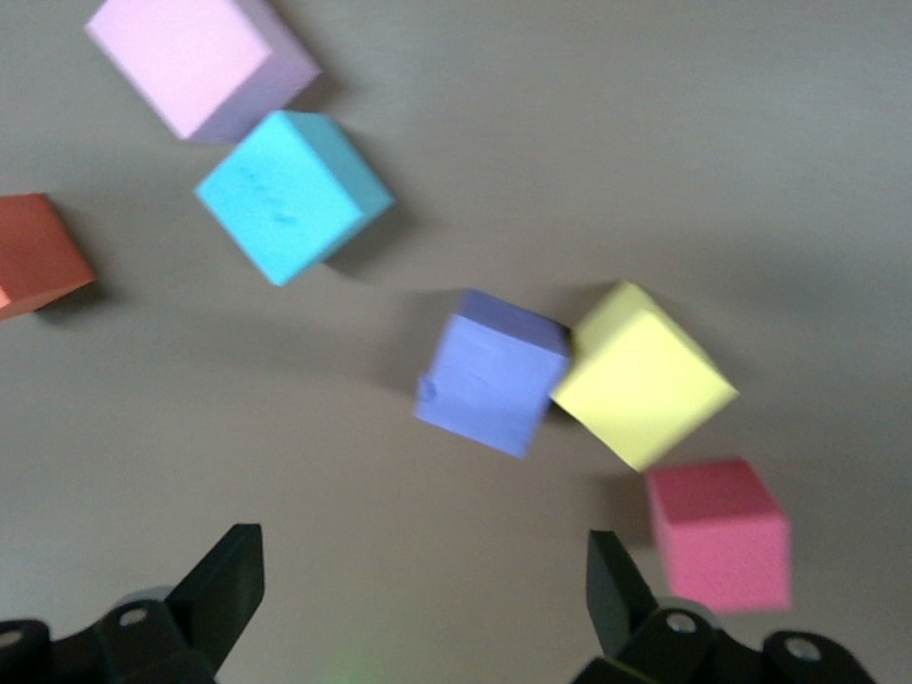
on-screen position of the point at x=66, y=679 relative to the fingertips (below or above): Below.
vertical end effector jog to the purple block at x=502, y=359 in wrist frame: Up 4.7 cm.
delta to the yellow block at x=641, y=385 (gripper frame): Right 9.9 cm, up 3.4 cm, forward 11.0 cm.
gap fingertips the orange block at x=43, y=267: 30.1 cm.
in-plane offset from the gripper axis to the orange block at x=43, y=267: Left 23.4 cm, up 9.5 cm.
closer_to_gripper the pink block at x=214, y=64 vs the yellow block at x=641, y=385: The yellow block.
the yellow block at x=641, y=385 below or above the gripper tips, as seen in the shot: Above.
